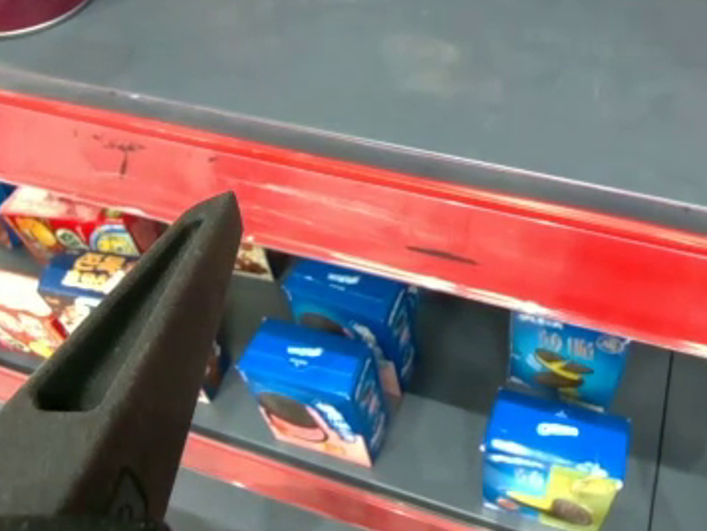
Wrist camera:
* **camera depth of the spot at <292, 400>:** 56.4 centimeters
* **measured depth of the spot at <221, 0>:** 31.3 centimeters
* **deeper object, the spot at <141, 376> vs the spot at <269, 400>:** the spot at <269, 400>
